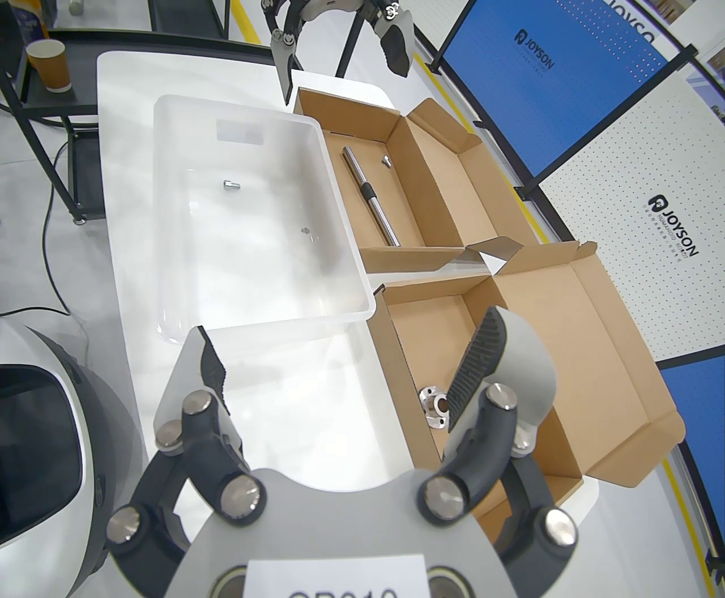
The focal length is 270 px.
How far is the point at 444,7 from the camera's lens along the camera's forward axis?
2.245 metres

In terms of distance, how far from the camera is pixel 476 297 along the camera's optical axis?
1.526ft

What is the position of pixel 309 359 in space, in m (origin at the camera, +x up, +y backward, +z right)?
(-0.083, -0.341, -0.060)

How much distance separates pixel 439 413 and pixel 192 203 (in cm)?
43.3

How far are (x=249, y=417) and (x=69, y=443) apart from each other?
425 mm

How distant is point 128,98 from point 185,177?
18.9cm

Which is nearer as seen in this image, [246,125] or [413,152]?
[246,125]

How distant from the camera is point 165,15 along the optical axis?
1.229 meters

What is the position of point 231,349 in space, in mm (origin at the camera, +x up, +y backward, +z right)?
(-60, -293, -136)

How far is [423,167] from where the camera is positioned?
0.500m

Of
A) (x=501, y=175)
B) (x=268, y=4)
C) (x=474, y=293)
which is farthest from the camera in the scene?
(x=501, y=175)

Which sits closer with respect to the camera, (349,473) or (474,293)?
(349,473)

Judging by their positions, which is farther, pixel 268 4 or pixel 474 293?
pixel 474 293

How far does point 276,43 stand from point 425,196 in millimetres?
337

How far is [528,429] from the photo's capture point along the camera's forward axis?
7.7cm

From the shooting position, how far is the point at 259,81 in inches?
19.55

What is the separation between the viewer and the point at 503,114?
2.112 metres

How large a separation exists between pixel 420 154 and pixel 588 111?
2036 mm

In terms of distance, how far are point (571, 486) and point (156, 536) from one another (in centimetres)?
45.5

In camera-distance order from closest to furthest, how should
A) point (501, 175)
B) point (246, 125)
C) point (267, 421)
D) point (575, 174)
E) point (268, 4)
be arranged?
point (268, 4)
point (267, 421)
point (246, 125)
point (501, 175)
point (575, 174)

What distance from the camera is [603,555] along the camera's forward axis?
1.137 m

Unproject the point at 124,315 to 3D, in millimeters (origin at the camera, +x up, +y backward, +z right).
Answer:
(-23, -280, -248)

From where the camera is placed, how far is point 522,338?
83 mm
